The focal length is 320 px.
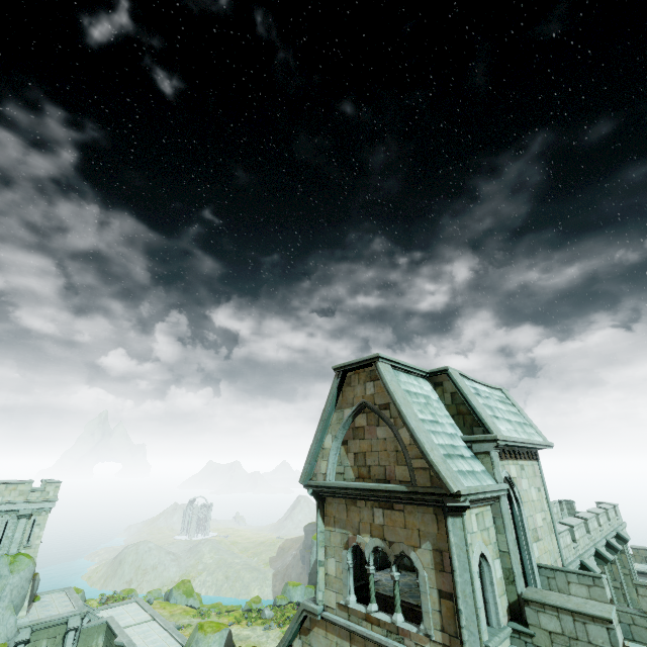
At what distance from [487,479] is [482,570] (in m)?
2.57

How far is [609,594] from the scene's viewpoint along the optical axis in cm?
1074

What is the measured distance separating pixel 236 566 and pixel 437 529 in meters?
87.1

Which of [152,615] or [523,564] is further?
[152,615]

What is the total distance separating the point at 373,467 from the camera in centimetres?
1166

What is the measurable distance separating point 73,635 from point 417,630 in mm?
37368

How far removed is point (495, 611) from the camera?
9375 mm

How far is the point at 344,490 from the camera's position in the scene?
1186cm

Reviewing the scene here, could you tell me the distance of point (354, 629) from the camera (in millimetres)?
10398

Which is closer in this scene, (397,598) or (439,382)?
(397,598)

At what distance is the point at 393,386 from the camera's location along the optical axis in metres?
11.4

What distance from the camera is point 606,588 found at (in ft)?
35.1

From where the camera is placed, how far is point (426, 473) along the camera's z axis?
9898mm

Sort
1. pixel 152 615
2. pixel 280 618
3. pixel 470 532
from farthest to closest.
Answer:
pixel 280 618 → pixel 152 615 → pixel 470 532

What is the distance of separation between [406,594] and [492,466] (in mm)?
6378

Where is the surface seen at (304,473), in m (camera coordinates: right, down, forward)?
(-0.76, 6.11, 13.17)

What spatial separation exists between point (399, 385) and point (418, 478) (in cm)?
308

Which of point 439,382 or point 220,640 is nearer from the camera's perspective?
point 439,382

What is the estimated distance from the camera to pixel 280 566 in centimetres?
7531

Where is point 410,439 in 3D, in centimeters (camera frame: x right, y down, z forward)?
(286, 378, 1057)

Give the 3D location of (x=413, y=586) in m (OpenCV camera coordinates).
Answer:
(3.77, 10.97, 13.48)

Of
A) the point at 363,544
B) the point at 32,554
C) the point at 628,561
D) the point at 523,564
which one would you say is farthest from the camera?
the point at 32,554

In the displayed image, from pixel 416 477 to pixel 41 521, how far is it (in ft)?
126
